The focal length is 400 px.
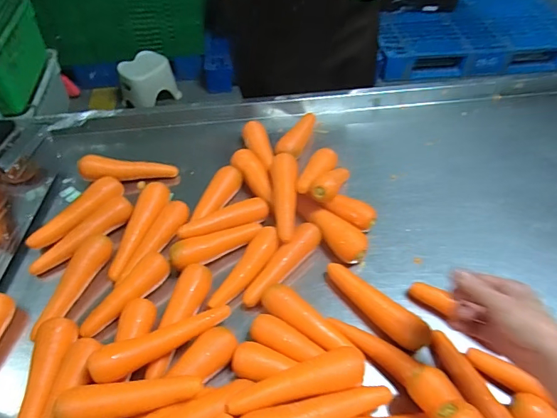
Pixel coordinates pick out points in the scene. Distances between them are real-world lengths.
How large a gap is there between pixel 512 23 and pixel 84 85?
8.279 ft

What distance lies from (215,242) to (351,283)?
0.22 m

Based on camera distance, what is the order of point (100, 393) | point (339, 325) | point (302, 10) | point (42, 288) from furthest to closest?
point (302, 10) > point (42, 288) > point (339, 325) > point (100, 393)

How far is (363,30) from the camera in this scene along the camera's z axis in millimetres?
1054

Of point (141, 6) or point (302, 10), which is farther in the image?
point (141, 6)

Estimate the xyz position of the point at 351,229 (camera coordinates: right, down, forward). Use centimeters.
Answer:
(11.3, 3.4, 63.3)

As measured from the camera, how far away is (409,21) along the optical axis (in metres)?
2.54

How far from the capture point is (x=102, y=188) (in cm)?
70.5

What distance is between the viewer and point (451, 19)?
2.54m

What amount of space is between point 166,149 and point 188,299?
0.44 meters

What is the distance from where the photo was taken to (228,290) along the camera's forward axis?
0.59 metres

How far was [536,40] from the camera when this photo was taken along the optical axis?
7.489 ft

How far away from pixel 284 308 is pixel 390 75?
2090 millimetres

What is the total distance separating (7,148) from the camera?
0.69m

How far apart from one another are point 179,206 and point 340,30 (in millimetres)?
640

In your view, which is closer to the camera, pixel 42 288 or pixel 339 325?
pixel 339 325

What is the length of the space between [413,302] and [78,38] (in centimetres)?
240.7

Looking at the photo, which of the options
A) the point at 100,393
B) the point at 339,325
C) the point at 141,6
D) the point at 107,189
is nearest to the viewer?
the point at 100,393

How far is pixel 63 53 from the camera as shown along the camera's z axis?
230.6 centimetres

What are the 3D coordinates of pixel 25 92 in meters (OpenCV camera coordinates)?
(-1.144, -0.519, 1.815)

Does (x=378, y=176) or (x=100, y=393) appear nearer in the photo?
(x=100, y=393)

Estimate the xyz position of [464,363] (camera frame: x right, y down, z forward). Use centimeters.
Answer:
(23.9, 20.0, 50.9)

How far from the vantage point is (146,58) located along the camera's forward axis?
223.9 cm
